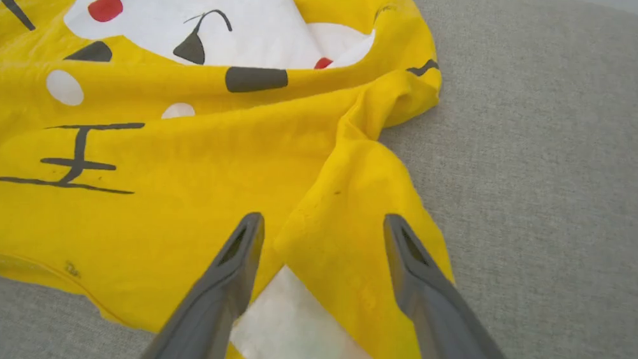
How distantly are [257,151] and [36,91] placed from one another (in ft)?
0.392

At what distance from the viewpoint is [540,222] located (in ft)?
0.478

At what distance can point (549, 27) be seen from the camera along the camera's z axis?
226 millimetres

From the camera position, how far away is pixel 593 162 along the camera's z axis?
6.45 inches

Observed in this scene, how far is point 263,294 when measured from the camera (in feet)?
0.393

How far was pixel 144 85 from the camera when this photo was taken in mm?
158

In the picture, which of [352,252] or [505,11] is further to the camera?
[505,11]

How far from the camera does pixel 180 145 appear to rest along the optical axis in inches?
5.81

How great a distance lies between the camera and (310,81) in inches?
6.28

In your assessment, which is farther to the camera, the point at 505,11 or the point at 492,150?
the point at 505,11

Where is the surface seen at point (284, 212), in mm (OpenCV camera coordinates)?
(-16, 15, 139)

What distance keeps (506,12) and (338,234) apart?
0.755ft

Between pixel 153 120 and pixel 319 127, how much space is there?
0.085 meters

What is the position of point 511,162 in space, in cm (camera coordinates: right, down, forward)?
(10.0, -0.9, 16.1)

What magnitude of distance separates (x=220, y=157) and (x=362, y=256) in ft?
0.264

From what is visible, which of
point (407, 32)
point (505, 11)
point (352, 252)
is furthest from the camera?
point (505, 11)

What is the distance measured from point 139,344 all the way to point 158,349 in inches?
3.20

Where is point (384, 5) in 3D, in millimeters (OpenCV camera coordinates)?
(40, -108, 193)

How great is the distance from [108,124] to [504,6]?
0.931 ft

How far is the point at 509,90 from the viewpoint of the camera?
18.7cm

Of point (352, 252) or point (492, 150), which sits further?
point (492, 150)

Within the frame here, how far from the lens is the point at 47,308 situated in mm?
129

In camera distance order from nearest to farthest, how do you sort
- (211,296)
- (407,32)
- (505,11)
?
(211,296) → (407,32) → (505,11)
